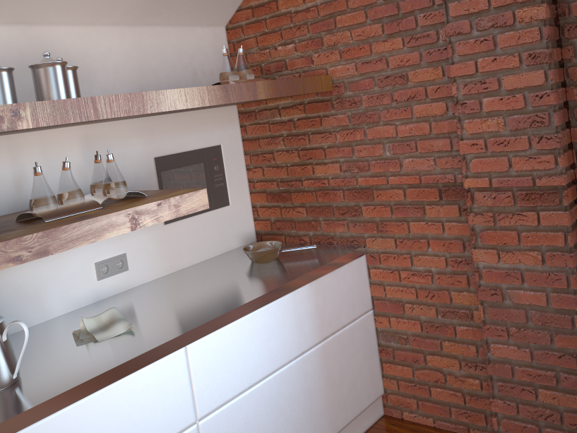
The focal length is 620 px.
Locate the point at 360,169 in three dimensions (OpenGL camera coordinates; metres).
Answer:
(0.35, 0.23, -3.00)

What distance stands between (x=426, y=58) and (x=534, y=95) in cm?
54

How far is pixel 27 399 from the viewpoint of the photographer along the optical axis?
1.84 meters

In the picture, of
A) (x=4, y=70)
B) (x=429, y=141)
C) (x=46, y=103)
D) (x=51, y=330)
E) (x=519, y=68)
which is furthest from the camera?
(x=429, y=141)

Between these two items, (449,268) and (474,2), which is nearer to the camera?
(474,2)

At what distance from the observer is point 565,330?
2.44 m

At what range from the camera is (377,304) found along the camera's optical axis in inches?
123

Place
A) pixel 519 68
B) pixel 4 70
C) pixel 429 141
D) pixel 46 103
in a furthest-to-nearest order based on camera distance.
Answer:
pixel 429 141 → pixel 519 68 → pixel 4 70 → pixel 46 103

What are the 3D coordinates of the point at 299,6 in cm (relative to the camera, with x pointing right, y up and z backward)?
(6, 105, -300)

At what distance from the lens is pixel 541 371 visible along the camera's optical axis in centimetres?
252

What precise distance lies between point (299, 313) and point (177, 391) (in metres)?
0.69

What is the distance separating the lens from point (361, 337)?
10.0 ft

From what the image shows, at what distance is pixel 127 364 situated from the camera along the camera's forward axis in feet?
6.63

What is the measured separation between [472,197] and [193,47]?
159 cm

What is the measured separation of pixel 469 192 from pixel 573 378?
789 millimetres

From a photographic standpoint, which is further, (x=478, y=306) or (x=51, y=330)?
(x=478, y=306)

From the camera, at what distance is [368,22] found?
9.15 ft

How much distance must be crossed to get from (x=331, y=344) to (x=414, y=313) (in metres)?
0.43

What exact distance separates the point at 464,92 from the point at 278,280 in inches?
42.7

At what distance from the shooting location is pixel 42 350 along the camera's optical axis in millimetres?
2228

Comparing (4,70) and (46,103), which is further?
(4,70)

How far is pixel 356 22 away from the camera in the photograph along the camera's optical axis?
2812mm

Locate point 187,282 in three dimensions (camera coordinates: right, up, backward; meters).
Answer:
(-0.46, -0.29, -2.86)
